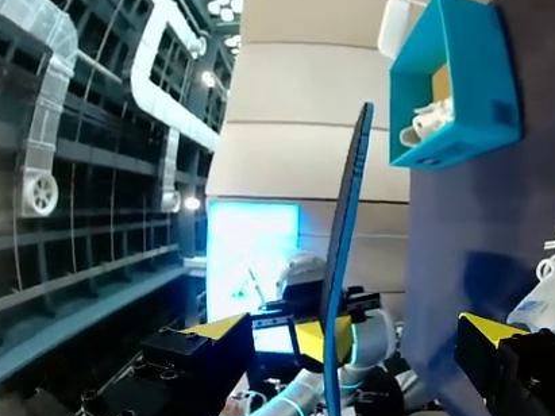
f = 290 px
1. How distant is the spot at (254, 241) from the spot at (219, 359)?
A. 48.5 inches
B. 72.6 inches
B
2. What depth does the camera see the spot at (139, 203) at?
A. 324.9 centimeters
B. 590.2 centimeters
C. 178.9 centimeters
B
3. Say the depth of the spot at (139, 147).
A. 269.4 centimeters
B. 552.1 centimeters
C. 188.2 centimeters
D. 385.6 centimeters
B
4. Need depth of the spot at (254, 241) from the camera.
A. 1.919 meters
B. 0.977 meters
A
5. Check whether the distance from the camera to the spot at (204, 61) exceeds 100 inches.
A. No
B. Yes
B
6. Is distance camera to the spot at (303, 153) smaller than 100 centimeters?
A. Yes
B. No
B
